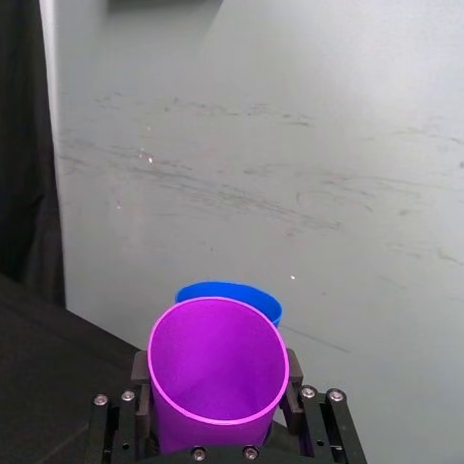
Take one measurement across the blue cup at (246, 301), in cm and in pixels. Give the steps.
Actual size ≈ 6.1 cm
Opposite edges: (186, 286), (281, 310)
Size in pixels = √((281 − 186)² + (310 − 286)²) = 98 px
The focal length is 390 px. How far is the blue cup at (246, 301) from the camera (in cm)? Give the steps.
Distance = focal length × actual size ÷ size in pixels = 390 × 6.1 ÷ 98 = 24.3 cm
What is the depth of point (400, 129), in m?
0.495
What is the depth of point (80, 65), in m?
0.833
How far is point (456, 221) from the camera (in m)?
0.479
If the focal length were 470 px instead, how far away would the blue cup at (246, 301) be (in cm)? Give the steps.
Distance = focal length × actual size ÷ size in pixels = 470 × 6.1 ÷ 98 = 29.3 cm
